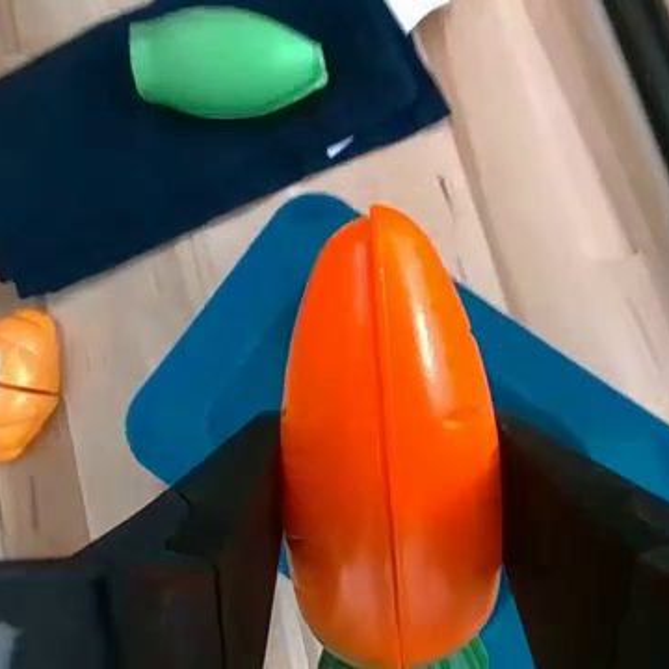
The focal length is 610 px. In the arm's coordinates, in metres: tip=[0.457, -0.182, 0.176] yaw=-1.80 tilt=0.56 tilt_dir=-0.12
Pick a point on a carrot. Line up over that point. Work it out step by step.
Carrot: pixel (389, 432)
Where the gripper would land: (393, 437)
Offset right in the image ≈ -0.002 m
Offset up in the image ≈ 0.001 m
Image right, in the arm's axes = (cos(yaw), sin(yaw)) = (cos(-1.80), sin(-1.80)) = (-0.227, -0.974)
Image up, in the arm's axes = (-sin(yaw), cos(yaw)) = (0.974, -0.227)
Move = offset right × image right + offset up × image up = -0.002 × (-0.227, -0.974) + 0.001 × (0.974, -0.227) = (0.001, 0.002) m
Goal = tip + move = (0.457, -0.182) + (0.001, 0.002) = (0.458, -0.180) m
Length of the move = √(0.001² + 0.002²) = 0.002 m
Lined up before the move (within 0.02 m)? 0.002 < 0.02, so yes
